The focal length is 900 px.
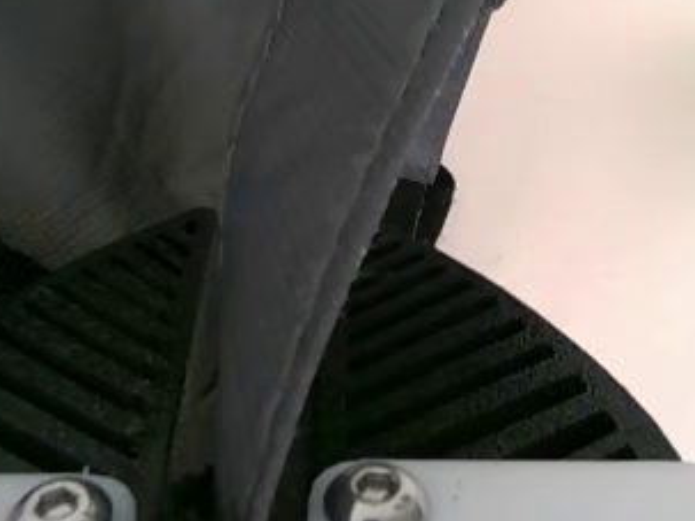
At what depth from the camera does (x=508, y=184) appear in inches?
15.00

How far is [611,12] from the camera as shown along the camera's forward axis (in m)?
0.419

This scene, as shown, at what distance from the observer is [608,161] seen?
403 millimetres

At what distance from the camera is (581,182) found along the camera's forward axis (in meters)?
0.396

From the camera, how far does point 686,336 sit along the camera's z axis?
1.322 ft

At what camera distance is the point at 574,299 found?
0.384m

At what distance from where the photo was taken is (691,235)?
414 mm
